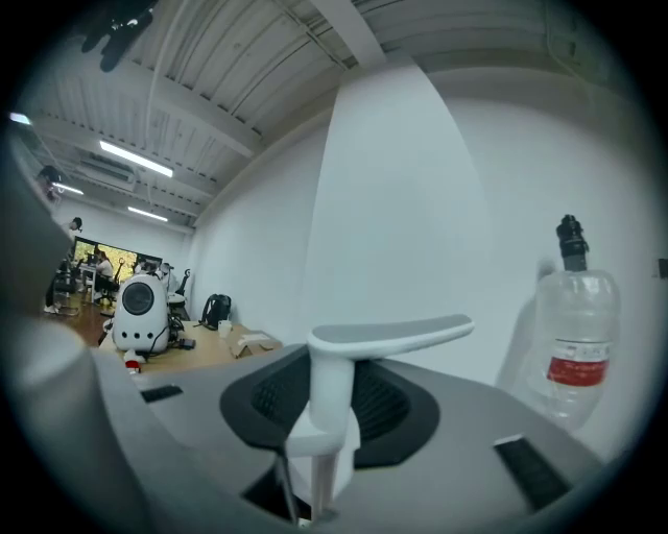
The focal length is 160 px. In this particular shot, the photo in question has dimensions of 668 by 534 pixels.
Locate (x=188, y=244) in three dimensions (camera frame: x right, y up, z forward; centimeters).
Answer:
(-443.9, 54.8, 378.9)

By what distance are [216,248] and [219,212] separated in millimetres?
825

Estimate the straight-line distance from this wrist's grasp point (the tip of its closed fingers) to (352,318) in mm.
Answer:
324

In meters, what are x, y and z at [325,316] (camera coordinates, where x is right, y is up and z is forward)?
(-0.025, -0.163, 0.458)

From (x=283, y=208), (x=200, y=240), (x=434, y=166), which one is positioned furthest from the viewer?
(x=200, y=240)

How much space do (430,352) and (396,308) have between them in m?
0.13

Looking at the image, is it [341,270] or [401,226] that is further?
[341,270]

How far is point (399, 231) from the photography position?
1.270 ft

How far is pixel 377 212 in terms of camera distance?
43.4cm

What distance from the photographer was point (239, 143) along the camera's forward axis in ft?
4.61

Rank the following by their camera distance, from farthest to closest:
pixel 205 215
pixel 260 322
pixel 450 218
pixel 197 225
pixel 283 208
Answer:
1. pixel 197 225
2. pixel 205 215
3. pixel 283 208
4. pixel 260 322
5. pixel 450 218

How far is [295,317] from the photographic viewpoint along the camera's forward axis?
2.788ft

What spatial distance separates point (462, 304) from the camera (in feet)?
0.90

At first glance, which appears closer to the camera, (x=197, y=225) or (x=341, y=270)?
(x=341, y=270)

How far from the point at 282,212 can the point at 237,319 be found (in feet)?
3.38

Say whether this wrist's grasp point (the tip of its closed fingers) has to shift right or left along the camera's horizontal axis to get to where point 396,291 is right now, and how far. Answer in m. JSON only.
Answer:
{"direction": "right", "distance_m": 0.159}

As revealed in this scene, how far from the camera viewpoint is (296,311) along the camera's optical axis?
0.85 m

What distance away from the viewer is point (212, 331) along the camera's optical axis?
1081 millimetres

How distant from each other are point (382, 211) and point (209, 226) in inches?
133.99

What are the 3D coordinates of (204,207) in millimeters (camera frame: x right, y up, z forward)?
(-3686, 1584, 3600)

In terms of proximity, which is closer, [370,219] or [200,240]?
[370,219]

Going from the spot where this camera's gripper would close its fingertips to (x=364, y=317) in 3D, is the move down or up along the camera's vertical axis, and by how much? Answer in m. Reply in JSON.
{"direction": "down", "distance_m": 0.090}

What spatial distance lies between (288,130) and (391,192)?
5.028 feet

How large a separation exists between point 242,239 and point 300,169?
2.933 ft

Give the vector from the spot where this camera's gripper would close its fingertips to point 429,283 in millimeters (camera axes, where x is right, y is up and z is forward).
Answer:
(226, 6, 216)

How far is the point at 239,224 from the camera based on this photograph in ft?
5.25

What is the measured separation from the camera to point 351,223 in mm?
476
